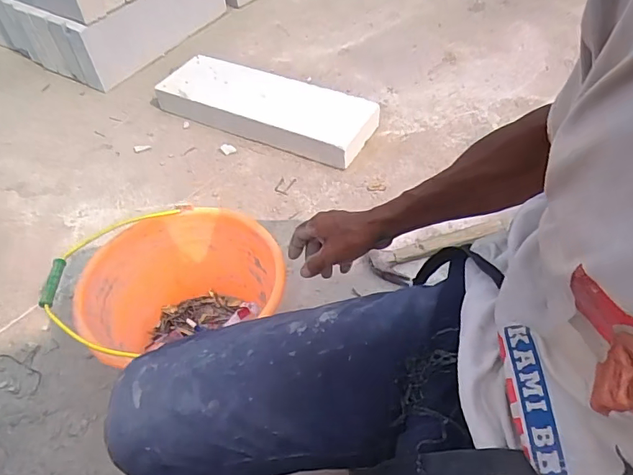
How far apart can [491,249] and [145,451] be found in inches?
14.93

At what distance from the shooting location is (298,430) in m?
0.431

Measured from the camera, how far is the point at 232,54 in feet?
5.543

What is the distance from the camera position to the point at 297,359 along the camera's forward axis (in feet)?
1.432

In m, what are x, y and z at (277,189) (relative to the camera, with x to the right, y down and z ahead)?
(-0.090, -0.113, 1.091)

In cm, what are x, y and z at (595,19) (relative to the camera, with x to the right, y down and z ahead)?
(14.6, -11.4, 24.4)

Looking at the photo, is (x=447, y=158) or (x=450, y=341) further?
(x=447, y=158)

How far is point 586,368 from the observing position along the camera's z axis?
12.21 inches

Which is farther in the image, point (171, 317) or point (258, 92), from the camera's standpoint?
point (258, 92)

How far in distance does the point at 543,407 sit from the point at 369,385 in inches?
6.03

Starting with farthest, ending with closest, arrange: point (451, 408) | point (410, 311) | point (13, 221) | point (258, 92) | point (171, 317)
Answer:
point (258, 92)
point (13, 221)
point (171, 317)
point (410, 311)
point (451, 408)

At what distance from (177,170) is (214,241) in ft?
1.441

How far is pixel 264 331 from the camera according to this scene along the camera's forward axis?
1.500 ft

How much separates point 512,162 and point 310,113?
33.33 inches

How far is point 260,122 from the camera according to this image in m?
1.202

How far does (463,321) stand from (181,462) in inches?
11.06

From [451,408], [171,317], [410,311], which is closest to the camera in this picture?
[451,408]

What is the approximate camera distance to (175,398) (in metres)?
0.421

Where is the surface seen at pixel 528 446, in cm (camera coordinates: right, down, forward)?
(15.0, 14.8, 33.2)

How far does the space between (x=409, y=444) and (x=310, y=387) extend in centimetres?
10.0

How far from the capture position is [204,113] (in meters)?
1.271

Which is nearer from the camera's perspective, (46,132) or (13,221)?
(13,221)

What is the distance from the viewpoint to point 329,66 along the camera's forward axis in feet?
4.497
